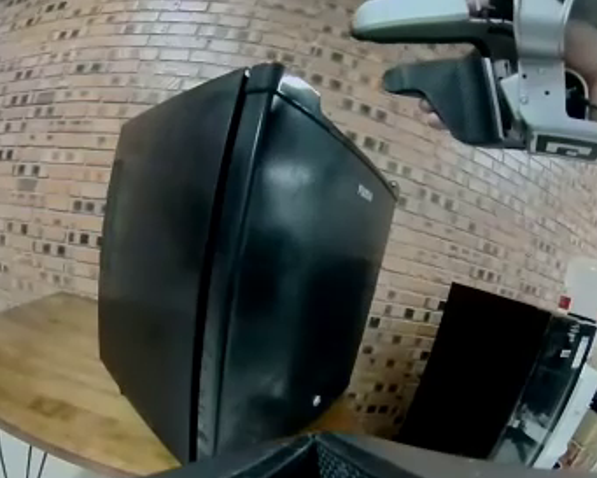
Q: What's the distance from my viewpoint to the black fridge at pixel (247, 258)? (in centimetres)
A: ~23.5 centimetres
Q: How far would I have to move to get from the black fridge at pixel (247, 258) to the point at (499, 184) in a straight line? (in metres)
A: ~1.297 metres
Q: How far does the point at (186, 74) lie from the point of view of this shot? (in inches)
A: ~35.2 inches
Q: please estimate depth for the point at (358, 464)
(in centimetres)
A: ~6.6 centimetres
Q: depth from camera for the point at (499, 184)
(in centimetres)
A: ~105.4 centimetres
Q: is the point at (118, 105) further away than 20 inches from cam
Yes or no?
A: Yes
